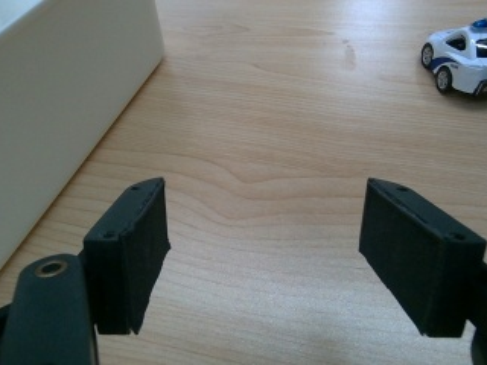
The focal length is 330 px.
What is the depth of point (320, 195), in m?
0.179
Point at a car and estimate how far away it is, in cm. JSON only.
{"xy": [478, 57], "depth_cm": 19.1}
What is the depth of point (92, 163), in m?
0.210
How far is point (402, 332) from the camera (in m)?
0.136
